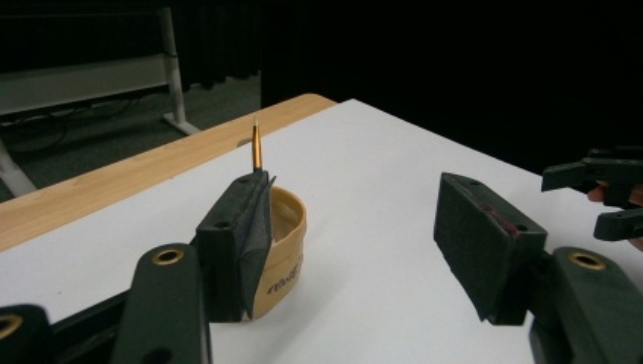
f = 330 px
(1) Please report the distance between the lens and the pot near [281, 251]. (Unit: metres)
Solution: The distance between the lens and the pot near [281, 251] is 0.235 m.
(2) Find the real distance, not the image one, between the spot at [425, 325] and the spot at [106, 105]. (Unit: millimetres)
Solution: Straight-line distance, the spot at [425, 325] to the spot at [106, 105]: 2186 mm.
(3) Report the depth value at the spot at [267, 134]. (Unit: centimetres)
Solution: From the viewpoint of this photo, the spot at [267, 134] is 53.7 cm away.
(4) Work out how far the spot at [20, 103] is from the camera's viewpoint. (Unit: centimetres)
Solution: The spot at [20, 103] has a depth from the camera of 128.8 cm.
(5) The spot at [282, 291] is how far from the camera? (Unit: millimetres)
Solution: Along the camera's viewing axis, the spot at [282, 291] is 266 mm out.
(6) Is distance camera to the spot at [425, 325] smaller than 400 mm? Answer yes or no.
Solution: yes
